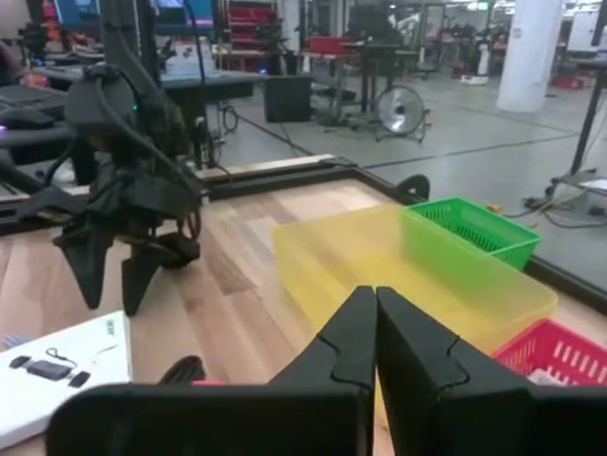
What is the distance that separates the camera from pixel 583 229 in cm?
248.8

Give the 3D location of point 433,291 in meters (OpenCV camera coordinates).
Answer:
(0.154, 0.076, 0.475)

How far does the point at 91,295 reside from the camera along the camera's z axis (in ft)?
1.34

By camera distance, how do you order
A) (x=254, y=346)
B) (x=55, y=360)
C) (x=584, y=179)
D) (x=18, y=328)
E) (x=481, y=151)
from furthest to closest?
(x=481, y=151), (x=584, y=179), (x=18, y=328), (x=254, y=346), (x=55, y=360)

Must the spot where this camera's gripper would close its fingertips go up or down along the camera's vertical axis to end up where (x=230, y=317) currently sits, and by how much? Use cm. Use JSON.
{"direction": "down", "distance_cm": 7.5}

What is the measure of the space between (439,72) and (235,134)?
7.824 feet

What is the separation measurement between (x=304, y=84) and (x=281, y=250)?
4422 mm

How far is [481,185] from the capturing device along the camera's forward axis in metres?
3.12

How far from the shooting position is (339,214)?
1.695ft

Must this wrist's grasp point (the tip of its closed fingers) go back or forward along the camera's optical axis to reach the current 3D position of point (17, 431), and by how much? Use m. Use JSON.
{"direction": "forward", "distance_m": 0.192}

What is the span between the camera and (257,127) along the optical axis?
450.8 cm

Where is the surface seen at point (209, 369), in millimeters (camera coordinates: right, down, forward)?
(-84, 127, 376)

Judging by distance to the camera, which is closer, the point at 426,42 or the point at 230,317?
the point at 230,317

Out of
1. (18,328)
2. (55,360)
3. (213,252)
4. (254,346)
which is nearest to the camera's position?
(55,360)

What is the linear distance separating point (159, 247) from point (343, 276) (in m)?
0.22

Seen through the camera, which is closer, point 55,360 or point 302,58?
point 55,360

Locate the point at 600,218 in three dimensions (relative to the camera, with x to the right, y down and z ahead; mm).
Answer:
(2031, -66, 2638)

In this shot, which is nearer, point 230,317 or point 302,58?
point 230,317

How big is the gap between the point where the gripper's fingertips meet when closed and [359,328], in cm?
3.1

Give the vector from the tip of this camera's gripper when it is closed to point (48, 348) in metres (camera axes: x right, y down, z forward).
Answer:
(-0.231, 0.081, 0.248)

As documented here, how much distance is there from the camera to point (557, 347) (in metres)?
0.33

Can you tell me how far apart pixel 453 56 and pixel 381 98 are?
1061 mm

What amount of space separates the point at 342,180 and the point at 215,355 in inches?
20.79

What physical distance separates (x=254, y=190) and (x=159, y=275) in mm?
299

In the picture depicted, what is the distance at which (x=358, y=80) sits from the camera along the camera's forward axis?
14.770ft

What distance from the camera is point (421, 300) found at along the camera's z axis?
0.46 metres

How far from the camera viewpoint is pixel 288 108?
4605 millimetres
